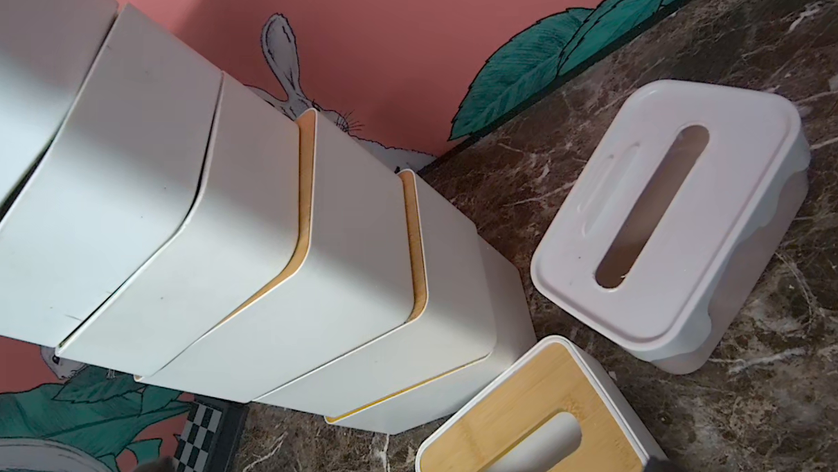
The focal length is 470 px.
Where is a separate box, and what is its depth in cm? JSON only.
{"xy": [100, 206], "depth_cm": 20.8}
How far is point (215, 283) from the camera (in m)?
0.259
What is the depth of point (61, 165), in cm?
19.1
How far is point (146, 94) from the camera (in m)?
0.230
